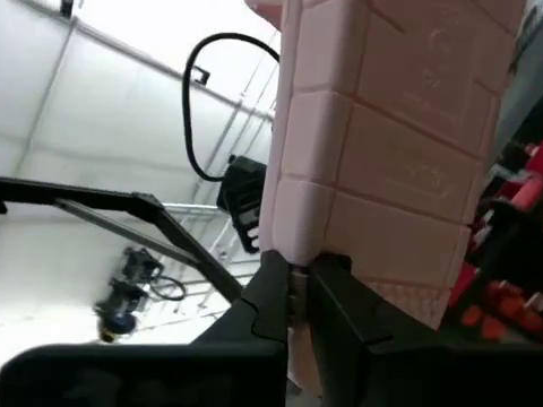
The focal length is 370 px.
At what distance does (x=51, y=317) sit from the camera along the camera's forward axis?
8.377 feet

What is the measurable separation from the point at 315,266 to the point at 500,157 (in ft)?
16.673

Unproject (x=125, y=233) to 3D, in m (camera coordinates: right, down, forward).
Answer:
(-0.286, 0.059, 0.705)

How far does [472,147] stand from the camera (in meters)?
0.132

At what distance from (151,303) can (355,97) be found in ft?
10.787

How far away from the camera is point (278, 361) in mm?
35

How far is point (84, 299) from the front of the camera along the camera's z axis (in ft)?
8.774

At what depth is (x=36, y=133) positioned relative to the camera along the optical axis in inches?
72.42

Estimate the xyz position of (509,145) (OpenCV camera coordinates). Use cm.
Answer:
(278.3, -68.1, 434.2)

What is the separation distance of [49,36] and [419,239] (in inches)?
79.69

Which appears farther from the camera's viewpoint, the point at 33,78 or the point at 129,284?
the point at 129,284

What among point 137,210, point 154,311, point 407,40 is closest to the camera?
point 407,40

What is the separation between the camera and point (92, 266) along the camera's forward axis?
257.3 cm

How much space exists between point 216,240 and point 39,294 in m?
1.503

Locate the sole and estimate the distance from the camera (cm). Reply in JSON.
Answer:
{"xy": [310, 244], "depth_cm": 10.5}

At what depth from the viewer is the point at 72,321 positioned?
271.5 cm

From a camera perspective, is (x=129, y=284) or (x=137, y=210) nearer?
(x=137, y=210)

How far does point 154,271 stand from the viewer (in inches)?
105.31
